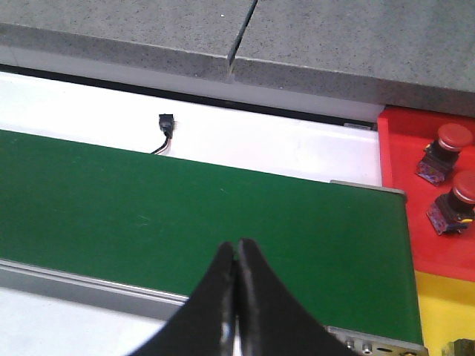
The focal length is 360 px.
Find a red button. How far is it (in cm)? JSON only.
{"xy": [464, 179], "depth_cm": 38.0}
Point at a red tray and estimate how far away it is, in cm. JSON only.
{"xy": [406, 130], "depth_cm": 51.9}
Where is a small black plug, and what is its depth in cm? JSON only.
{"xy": [167, 122], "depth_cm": 52.1}
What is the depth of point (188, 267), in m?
0.32
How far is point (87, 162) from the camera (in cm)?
39.4
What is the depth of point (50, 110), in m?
0.55
